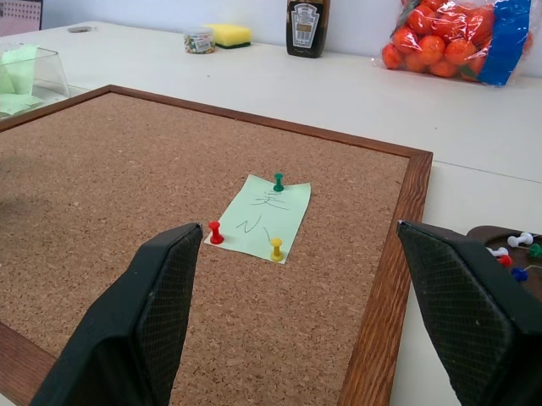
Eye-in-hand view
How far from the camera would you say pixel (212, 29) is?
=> 664 millimeters.
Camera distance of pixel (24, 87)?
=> 413 millimeters.
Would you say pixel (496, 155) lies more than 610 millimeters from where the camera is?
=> No.
